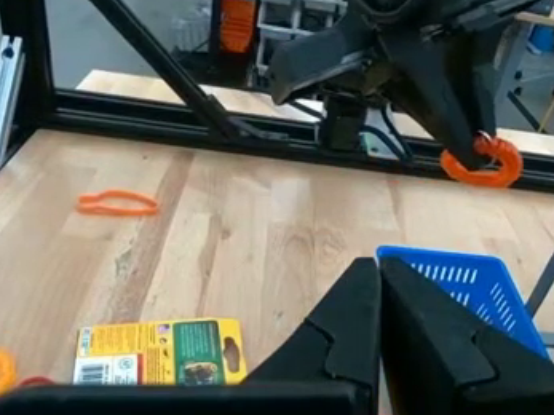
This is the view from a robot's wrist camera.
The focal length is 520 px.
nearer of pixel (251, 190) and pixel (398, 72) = Pixel (398, 72).
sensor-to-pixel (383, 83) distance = 27 cm.
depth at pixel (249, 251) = 50 cm.
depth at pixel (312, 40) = 25 cm.
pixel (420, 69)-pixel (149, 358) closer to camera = Pixel (420, 69).
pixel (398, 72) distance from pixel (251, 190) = 34 cm.
